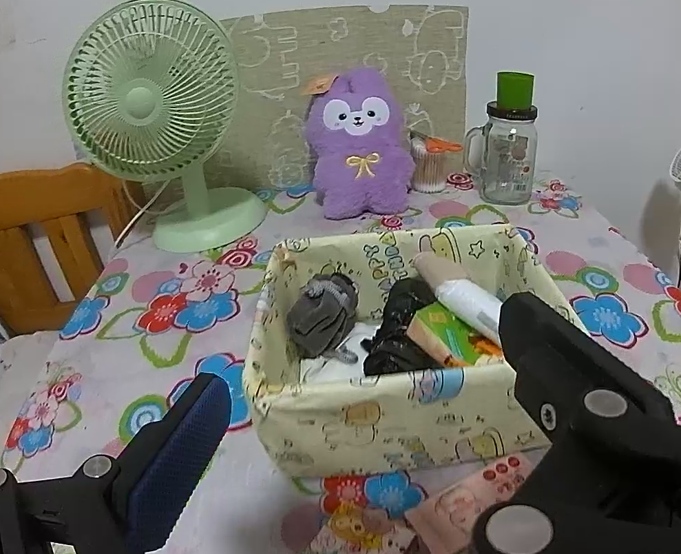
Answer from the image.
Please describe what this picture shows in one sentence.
Two dark gripper jaws are positioned before a patterned fabric storage bin holding assorted items, on a table with a floral cloth, with a pale green fan, a purple plush toy and a glass jar with a green lid behind it.
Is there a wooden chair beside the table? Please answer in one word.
Yes
Does the surface at (63, 142) sit beyond the 40cm mark from the camera? Write 1 for yes and 0 for no.
1
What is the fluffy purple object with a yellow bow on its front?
It is a plush toy.
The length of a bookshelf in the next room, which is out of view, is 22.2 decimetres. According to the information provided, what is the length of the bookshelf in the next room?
22.2 decimetres
how far away is the cream cartoon-print fabric basket near (400, 423) from the camera in this shot
The cream cartoon-print fabric basket near (400, 423) sits about 22.1cm away.
